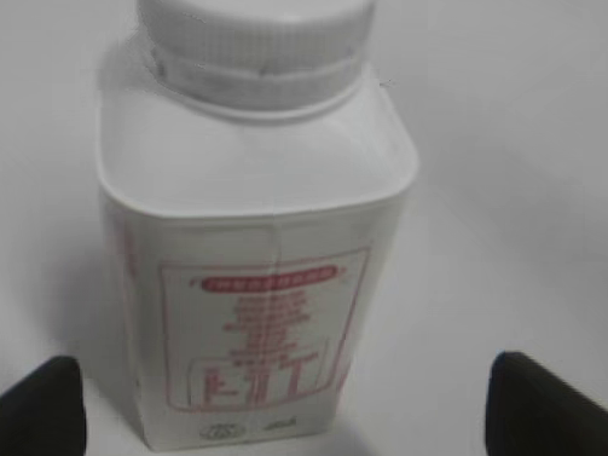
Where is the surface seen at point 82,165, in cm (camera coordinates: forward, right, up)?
(19.6, -7.4, 2.1)

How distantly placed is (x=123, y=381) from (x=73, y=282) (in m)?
0.034

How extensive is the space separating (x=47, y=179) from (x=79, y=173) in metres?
0.010

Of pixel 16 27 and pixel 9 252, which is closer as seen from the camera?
pixel 9 252

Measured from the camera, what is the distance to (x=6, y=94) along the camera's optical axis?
207mm

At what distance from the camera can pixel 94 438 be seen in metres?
0.141

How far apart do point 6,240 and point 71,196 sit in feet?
0.083

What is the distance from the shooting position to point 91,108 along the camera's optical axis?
21.6 centimetres

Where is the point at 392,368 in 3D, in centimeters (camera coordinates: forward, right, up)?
(18.1, 2.7, -4.2)

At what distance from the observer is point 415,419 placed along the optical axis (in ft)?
0.564

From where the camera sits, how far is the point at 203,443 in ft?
0.490

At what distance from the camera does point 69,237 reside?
175mm

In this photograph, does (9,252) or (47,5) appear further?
(47,5)

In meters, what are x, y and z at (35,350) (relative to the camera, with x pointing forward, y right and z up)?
(0.150, -0.069, -0.031)

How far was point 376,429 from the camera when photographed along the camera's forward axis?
166 mm

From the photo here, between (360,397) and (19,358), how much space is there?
0.092 m

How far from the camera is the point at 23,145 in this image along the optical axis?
19.3 centimetres

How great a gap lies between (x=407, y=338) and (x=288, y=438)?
0.175 feet

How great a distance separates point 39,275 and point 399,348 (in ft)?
0.357

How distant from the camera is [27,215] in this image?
0.575 ft
